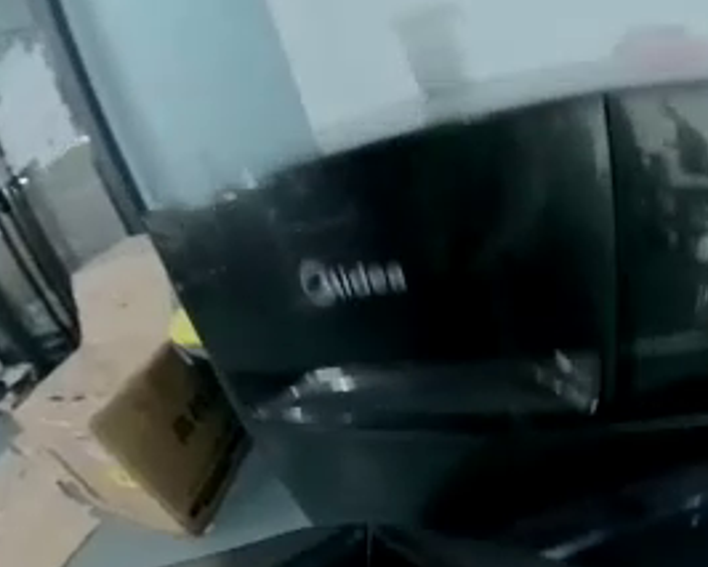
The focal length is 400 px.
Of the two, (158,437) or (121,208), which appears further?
(121,208)

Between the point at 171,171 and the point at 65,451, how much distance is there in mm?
978

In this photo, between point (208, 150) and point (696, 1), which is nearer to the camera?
point (696, 1)

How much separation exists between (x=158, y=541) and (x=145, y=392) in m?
0.461

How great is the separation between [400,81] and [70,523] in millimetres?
1633

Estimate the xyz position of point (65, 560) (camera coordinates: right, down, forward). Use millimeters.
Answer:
(-917, 827, 933)

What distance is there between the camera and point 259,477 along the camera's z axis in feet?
3.472

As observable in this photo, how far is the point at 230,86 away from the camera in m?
1.193

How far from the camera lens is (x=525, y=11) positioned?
0.676m

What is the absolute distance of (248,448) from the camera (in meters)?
1.169

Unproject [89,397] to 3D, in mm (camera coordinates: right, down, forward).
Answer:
(-634, 259, 845)

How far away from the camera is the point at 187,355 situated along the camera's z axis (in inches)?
34.09

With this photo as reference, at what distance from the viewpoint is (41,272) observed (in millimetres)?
1770

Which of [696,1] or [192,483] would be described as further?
[192,483]

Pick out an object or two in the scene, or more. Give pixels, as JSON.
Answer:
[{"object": "washing machine", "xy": [440, 288]}]

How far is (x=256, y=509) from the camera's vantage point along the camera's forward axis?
95.7 cm

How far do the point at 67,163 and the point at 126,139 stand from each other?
351mm

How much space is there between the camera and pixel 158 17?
44.30 inches
